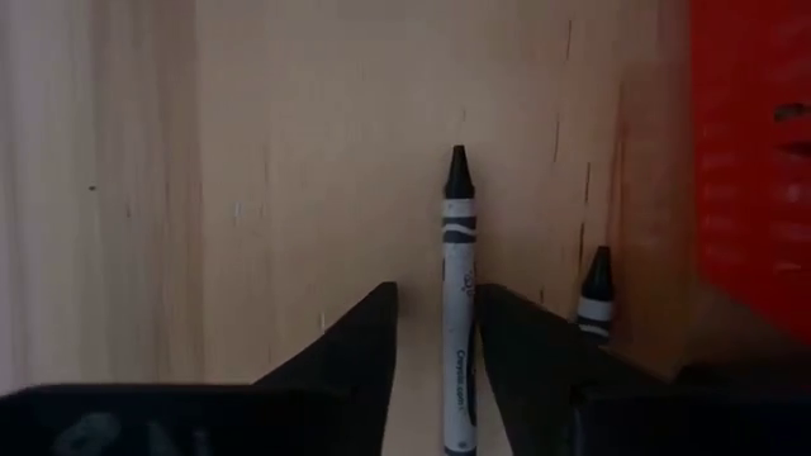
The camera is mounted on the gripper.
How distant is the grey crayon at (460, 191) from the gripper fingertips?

Approx. 3.1 cm

